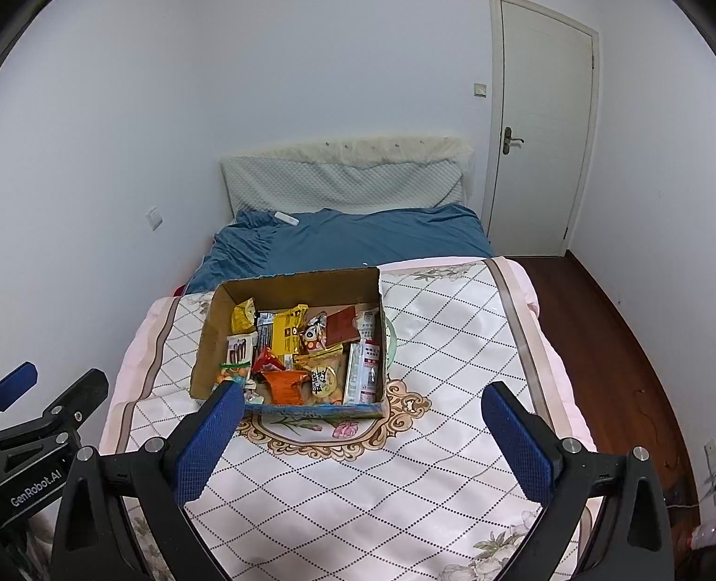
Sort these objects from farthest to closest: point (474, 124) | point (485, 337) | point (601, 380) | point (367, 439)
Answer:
point (474, 124) → point (601, 380) → point (485, 337) → point (367, 439)

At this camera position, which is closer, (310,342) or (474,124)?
(310,342)

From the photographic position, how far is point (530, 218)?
183.7 centimetres

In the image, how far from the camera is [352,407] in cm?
38.5

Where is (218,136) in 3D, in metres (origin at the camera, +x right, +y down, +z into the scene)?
(-0.867, -0.961, 1.457)

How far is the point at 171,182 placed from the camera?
1092 millimetres

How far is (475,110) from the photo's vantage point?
1384 millimetres

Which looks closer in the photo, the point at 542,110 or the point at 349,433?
the point at 349,433

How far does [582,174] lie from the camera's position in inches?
60.59

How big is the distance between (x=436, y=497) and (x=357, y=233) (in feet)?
4.409

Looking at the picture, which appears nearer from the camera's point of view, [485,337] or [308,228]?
[485,337]

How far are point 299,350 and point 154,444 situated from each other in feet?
1.542

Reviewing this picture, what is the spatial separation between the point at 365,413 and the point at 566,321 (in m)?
1.701

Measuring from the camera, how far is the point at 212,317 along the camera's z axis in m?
0.518

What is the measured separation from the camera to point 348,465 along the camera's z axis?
0.381m

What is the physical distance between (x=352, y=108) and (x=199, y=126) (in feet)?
2.902

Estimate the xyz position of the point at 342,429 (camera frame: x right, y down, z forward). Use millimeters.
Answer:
(-28, 234, 445)

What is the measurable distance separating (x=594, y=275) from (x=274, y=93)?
2547 millimetres

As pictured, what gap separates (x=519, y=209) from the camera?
179.6 cm

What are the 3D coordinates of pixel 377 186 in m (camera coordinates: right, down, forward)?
(0.114, -0.615, 1.633)

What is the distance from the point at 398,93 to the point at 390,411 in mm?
1616

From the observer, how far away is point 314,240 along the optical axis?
1.494m

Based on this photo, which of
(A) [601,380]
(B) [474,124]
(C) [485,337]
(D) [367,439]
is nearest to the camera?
(D) [367,439]
